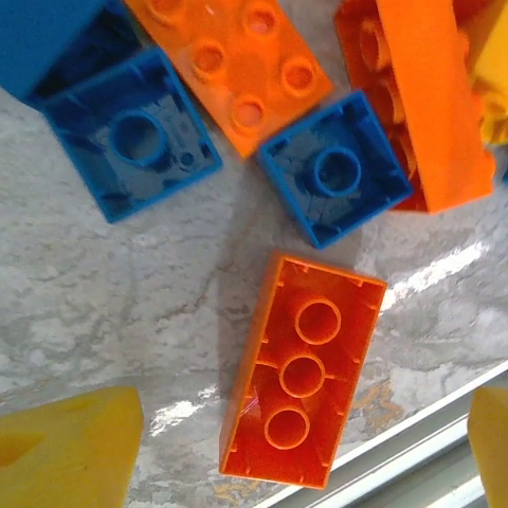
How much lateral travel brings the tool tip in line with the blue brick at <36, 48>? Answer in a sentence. Seen from the wrist camera, the blue brick at <36, 48> is offset from the fingertips by 57 mm left.
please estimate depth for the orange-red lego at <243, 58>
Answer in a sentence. The depth of the orange-red lego at <243, 58> is 105 mm.
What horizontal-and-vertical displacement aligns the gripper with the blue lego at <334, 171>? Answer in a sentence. Getting the TCP in line with the blue lego at <334, 171> takes 8 mm right and 42 mm up.
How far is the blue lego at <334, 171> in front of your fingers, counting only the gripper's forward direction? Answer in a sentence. To be level with the blue lego at <334, 171>, the gripper must still advance 48 mm.
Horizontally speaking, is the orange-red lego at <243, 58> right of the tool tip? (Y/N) N
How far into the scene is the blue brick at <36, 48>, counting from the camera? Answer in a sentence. Seen from the camera, the blue brick at <36, 48> lies at a depth of 86 mm.
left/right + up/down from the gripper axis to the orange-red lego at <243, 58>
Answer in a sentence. The alignment correction needed for the orange-red lego at <243, 58> in the end effector's frame is 16 mm left and 71 mm up.
